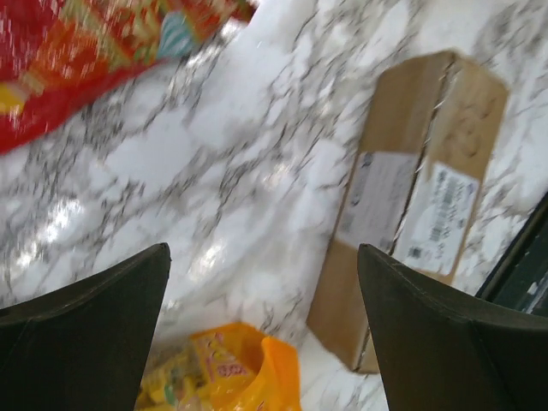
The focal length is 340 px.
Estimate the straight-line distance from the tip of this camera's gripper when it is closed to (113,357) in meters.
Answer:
0.070

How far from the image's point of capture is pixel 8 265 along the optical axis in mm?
203

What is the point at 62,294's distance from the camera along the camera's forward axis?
3.54 inches

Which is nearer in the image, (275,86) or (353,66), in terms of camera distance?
(275,86)

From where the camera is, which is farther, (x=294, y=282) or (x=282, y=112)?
(x=294, y=282)

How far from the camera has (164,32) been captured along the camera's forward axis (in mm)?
192

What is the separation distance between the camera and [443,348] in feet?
0.241

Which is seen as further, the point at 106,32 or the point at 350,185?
the point at 350,185

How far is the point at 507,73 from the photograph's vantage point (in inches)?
13.81

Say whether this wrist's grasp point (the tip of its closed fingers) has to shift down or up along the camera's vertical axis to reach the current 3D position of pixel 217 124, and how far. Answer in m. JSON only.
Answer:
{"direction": "up", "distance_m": 0.080}

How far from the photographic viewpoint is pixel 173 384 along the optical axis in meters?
0.206

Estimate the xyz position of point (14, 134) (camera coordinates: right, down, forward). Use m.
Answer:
(-0.137, -0.040, 0.174)

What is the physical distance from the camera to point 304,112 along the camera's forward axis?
265 mm

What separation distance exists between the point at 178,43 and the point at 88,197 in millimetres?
112

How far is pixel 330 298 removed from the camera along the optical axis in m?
0.272

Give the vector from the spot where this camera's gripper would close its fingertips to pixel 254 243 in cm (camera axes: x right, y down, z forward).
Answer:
(-1.1, 0.8, 11.7)

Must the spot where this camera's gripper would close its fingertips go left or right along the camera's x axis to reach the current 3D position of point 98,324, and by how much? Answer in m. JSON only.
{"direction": "left", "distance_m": 0.042}

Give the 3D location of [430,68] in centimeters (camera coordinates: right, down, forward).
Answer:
(10.5, -9.6, 22.6)

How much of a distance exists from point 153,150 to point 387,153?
0.167m

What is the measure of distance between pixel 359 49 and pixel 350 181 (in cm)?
11.0

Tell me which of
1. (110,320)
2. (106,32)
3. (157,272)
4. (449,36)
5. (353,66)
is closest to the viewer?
(110,320)

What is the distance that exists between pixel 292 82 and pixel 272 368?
21.0cm

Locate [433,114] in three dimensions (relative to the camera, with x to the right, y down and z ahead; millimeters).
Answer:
(104, -63, 221)

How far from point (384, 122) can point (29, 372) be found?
0.835ft

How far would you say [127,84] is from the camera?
21.3cm

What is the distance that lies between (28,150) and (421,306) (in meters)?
0.225

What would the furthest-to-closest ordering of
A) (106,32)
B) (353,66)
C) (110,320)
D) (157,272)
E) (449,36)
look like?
1. (449,36)
2. (353,66)
3. (106,32)
4. (157,272)
5. (110,320)
